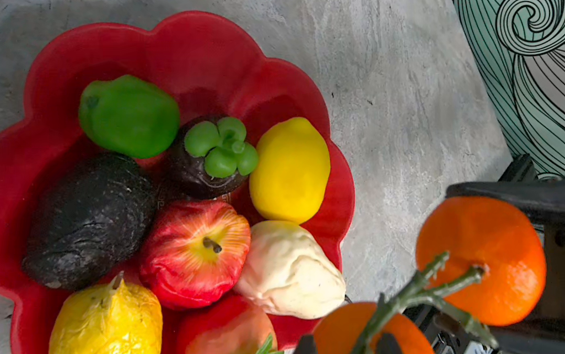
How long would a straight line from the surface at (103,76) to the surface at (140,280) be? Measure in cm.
12.3 cm.
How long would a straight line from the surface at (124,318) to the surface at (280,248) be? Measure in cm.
10.2 cm.
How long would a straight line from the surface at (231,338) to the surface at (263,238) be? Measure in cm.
6.4 cm.
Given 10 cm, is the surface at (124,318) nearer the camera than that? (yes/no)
No.
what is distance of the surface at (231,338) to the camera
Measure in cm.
23.9 cm.
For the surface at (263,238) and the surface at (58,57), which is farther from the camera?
The surface at (263,238).
